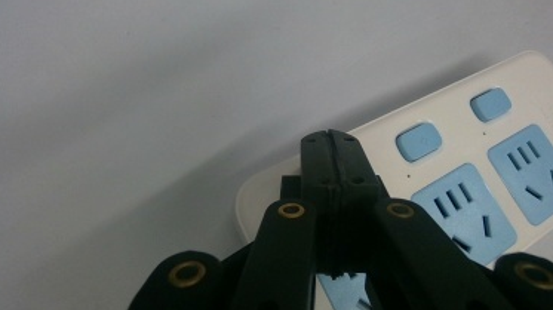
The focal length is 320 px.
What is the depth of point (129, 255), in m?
0.119
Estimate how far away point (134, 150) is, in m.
0.130
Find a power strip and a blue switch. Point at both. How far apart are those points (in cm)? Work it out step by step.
Power strip: pixel (492, 150), depth ~ 13.1 cm
Blue switch: pixel (491, 104), depth ~ 13.7 cm
Difference in the image plane ~ 2.0 cm
Depth difference = 13.7 - 13.1 = 0.6 cm
Total distance = sqrt(difference in the image plane**2 + depth difference**2) = sqrt(2.0**2 + 0.6**2) = 2.1 cm
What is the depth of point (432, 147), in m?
0.125
